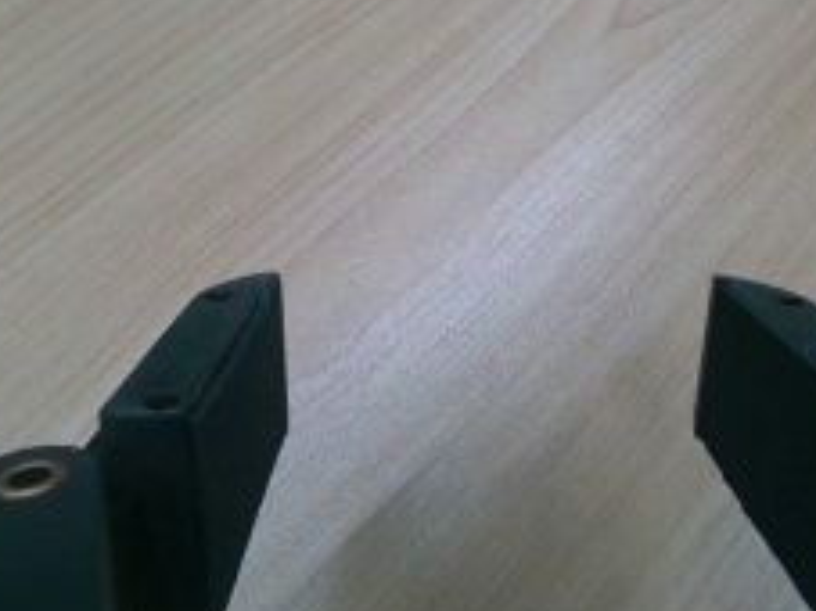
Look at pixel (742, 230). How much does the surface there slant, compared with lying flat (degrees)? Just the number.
0
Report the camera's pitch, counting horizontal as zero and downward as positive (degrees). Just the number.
59
